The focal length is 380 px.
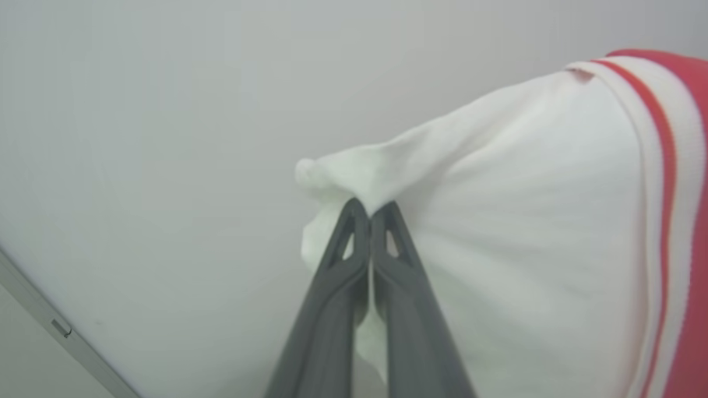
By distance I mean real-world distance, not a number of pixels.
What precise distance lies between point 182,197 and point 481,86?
1.323ft

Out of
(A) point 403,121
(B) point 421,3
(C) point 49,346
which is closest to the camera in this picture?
(B) point 421,3

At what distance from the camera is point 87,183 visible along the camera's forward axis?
0.499 metres

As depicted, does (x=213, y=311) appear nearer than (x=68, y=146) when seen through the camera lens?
No

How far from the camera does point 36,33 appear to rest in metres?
0.414

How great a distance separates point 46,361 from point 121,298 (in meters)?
0.121

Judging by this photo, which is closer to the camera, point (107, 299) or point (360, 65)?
point (360, 65)

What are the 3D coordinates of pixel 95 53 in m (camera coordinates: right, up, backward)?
(-0.282, 0.159, -0.427)

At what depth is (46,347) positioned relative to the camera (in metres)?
0.551

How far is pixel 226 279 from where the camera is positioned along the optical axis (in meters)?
0.567

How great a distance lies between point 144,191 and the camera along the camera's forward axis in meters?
0.507

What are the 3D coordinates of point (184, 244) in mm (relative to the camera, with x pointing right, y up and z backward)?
(-229, -61, -542)

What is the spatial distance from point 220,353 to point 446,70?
53.9 centimetres

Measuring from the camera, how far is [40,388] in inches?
21.03

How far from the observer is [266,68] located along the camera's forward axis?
1.464 feet

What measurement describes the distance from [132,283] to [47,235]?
12.3 cm

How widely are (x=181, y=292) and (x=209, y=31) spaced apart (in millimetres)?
363

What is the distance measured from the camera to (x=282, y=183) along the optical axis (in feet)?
1.683

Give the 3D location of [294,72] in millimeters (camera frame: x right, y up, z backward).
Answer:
(-70, 148, -447)

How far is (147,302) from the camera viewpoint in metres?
0.579

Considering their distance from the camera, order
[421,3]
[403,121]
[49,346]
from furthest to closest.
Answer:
[49,346] → [403,121] → [421,3]

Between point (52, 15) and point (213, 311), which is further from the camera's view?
point (213, 311)

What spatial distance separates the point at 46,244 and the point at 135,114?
0.778 feet
